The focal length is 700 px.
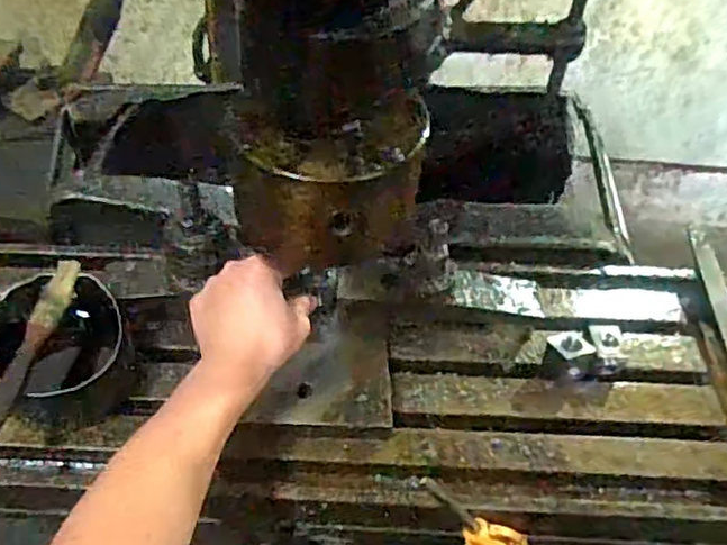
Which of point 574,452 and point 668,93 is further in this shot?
point 668,93

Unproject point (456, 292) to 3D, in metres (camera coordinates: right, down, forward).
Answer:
(0.072, 0.017, 0.566)

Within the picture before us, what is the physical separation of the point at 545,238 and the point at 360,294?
0.193 metres

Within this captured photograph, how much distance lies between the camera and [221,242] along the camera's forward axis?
0.556 meters

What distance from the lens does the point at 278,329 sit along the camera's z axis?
1.560ft

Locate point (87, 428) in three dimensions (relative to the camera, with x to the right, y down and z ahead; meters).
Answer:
(-0.208, 0.117, 0.500)

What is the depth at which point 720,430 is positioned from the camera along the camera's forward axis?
0.560 metres

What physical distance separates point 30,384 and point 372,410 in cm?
25.0

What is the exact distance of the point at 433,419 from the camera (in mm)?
533

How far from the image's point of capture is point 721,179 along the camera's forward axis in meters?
1.992

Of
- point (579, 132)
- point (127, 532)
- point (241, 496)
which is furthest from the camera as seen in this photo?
point (579, 132)

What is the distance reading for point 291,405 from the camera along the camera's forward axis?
1.673 ft

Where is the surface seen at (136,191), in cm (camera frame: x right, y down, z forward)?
(-21.8, -7.7, 66.3)

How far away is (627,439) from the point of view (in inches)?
21.43

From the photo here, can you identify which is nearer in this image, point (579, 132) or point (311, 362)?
point (311, 362)

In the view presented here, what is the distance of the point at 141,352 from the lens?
0.540m

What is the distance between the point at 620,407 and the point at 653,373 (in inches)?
1.96

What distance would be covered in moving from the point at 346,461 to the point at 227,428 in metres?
0.117

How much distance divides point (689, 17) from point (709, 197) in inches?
20.93

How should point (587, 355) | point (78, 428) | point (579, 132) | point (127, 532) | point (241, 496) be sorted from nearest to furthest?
point (127, 532)
point (78, 428)
point (587, 355)
point (241, 496)
point (579, 132)

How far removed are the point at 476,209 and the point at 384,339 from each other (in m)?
0.162

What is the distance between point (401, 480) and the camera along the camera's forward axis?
50.8 centimetres
